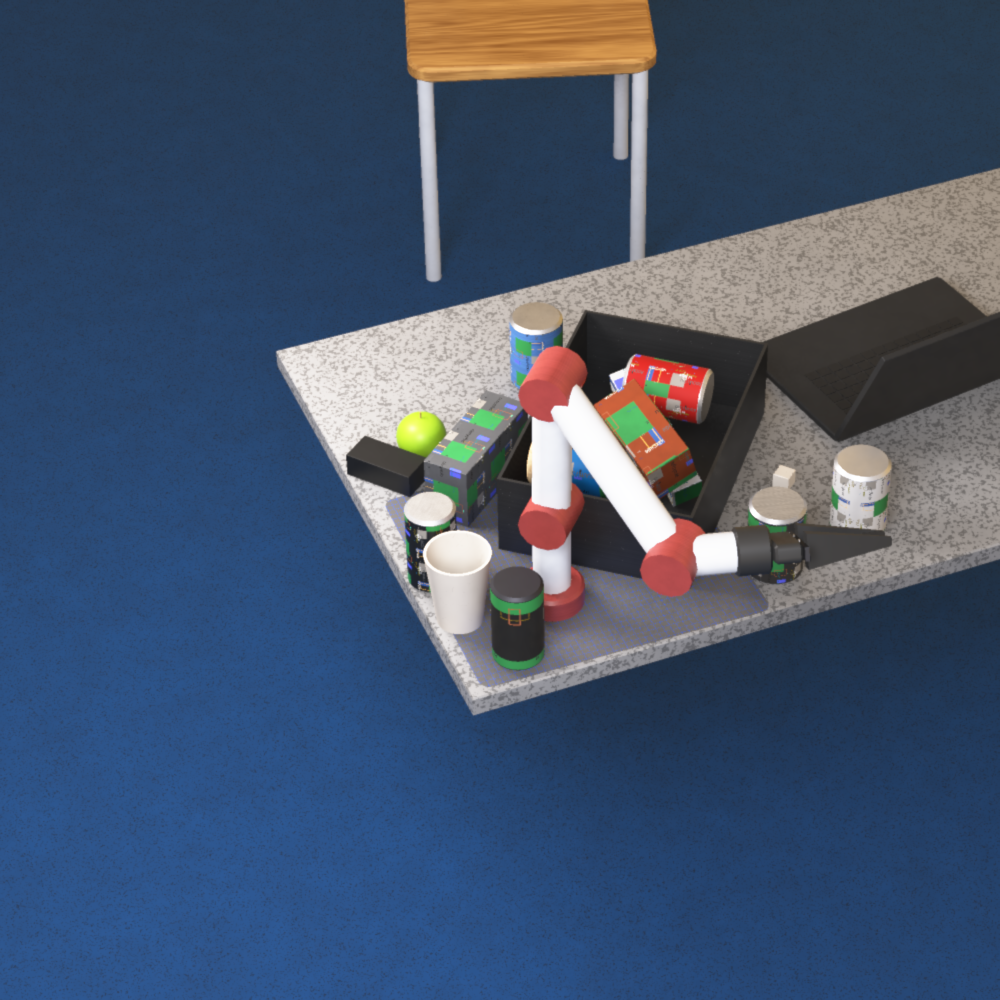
Operator: Checking: how far is the can at column 673, row 386 from my camera right now? Give it in metres. No need to be exact. Tell me briefly.
Robot: That's 3.6 metres.
Operator: Which is the far one, the block at column 784, row 477 or the spot at pixel column 333, row 480? Tell me briefly.
Robot: I'd go with the spot at pixel column 333, row 480.
Operator: Judging by depth only, is the spot at pixel column 571, row 398 nearer to the viewer than the spot at pixel column 529, row 86? True or false?
Robot: true
Operator: What depth would a depth sensor at the camera report for the cup at column 458, row 579? Give it in metres. No need to be exact. Tell me briefly.
Robot: The cup at column 458, row 579 sits about 3.4 metres away.
Operator: If I drew a straight line from the block at column 784, row 477 to the cup at column 458, row 579, how long would it be? Give it in metres. No need to be exact. Tell me briefly.
Robot: approx 0.5 metres
Operator: distance from the can at column 673, row 386 to the spot at pixel column 523, row 622? Give it in metres. No need to be exact. Tell me briefly.
Robot: Approximately 0.4 metres.
Operator: Does the spot at pixel column 523, row 622 lie beyond 2 metres of the camera? True or false?
Robot: true
